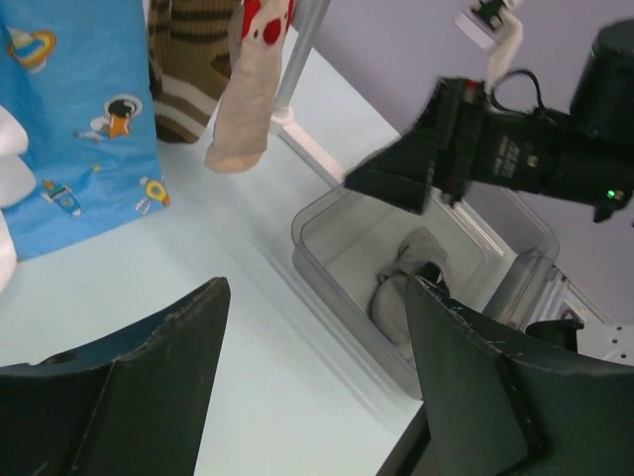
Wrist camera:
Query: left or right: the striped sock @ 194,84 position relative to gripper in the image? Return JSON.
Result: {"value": "left"}
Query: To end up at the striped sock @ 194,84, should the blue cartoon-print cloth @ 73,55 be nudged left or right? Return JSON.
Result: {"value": "right"}
